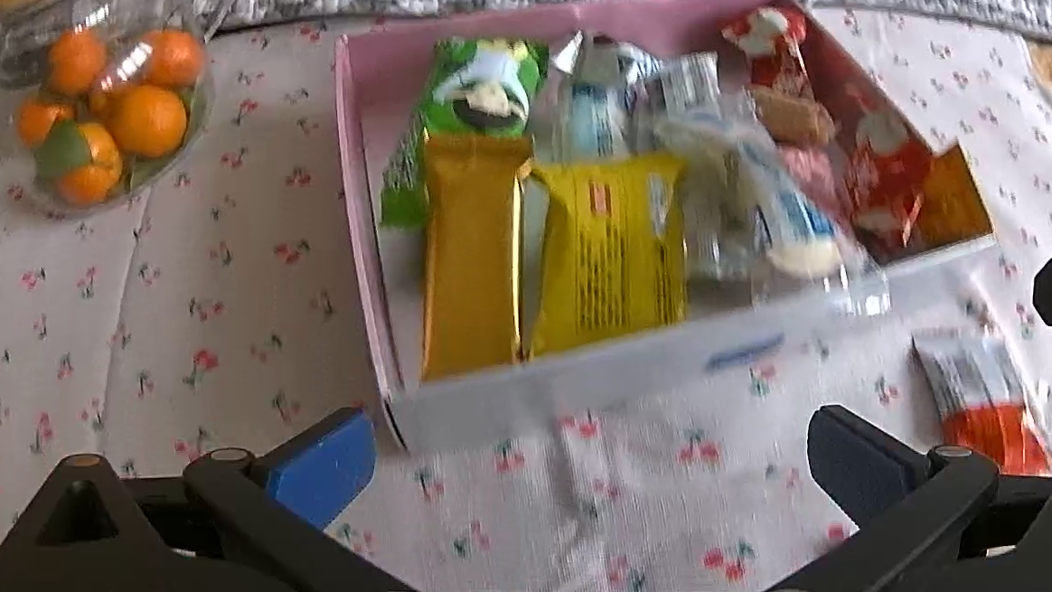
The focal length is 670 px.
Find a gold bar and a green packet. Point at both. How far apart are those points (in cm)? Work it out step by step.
Gold bar: pixel (474, 264), depth ≈ 24.2 cm
Green packet: pixel (474, 92), depth ≈ 27.6 cm
Difference in the image plane ≈ 7.2 cm
Depth difference = 27.6 - 24.2 = 3.4 cm
Total distance = sqrt(difference in the image plane^2 + depth difference^2) = sqrt(7.2^2 + 3.4^2) = 8.0 cm
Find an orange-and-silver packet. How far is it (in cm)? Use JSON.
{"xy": [981, 400], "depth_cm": 23.9}
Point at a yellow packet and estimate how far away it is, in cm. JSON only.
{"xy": [605, 264], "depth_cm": 24.0}
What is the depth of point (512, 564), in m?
0.21
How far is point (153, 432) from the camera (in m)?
0.22
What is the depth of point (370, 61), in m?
0.31
